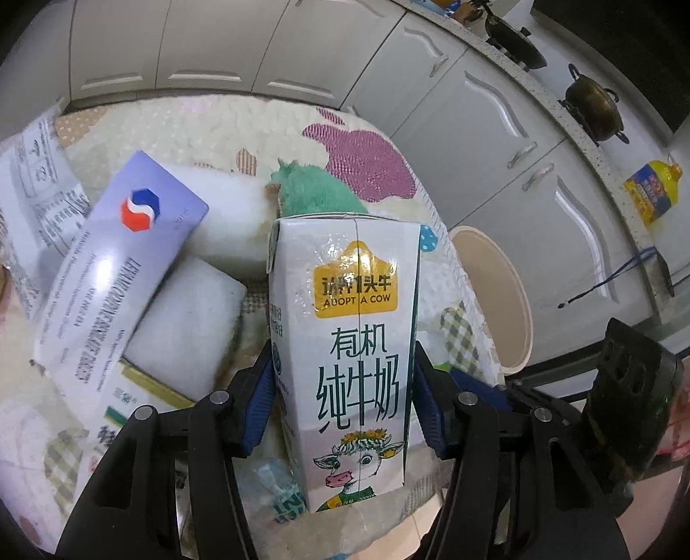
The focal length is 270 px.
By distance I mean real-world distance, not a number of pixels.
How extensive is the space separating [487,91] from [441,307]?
731 mm

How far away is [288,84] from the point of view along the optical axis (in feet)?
3.241

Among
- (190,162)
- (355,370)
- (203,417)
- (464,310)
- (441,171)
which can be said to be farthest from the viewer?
(441,171)

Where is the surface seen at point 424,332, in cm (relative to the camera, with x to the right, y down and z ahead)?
(6.1, 4.0, 19.9)

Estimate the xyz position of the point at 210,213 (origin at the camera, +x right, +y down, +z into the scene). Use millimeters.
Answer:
(-69, -34, 123)

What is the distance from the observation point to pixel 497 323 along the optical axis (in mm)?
505

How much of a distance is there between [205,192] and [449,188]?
76.0cm

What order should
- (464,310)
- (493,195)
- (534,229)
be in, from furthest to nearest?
(493,195) → (534,229) → (464,310)

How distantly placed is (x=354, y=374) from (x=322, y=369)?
0.036 ft

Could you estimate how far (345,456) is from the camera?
0.085 m

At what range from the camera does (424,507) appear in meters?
0.136

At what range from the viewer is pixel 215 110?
0.196 metres

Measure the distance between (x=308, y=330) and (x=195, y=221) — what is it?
69 mm

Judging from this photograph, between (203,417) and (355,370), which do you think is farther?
(355,370)

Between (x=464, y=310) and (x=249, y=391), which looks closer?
(x=249, y=391)

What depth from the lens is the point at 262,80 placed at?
0.922 meters

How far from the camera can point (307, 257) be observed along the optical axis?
77mm

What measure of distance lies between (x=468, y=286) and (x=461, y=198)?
55.5 centimetres

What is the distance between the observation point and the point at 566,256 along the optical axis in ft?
1.512

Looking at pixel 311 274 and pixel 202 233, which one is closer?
pixel 311 274

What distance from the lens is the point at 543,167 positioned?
0.475 m

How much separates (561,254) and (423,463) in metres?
0.579

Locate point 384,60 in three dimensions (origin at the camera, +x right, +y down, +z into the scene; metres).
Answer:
(0.173, -0.952, 0.871)
